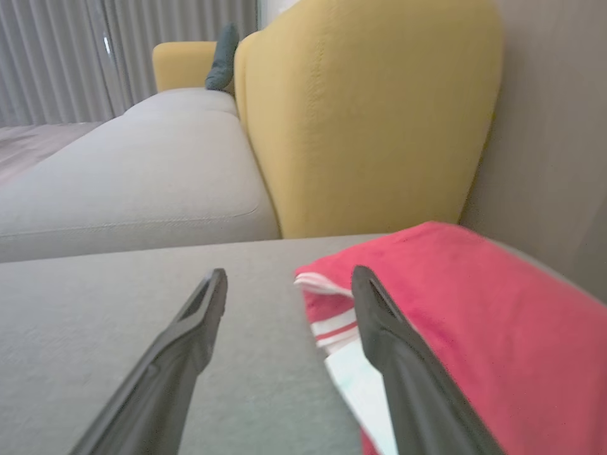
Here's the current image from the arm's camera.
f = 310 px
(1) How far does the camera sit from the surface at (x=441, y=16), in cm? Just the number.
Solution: 41
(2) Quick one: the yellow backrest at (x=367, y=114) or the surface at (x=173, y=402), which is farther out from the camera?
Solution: yellow backrest at (x=367, y=114)
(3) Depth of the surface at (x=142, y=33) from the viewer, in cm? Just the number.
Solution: 295
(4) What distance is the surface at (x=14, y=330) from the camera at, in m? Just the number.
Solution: 0.22
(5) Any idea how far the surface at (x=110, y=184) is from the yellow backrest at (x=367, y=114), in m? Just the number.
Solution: 0.46
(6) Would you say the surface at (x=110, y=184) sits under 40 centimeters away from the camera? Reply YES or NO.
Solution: NO
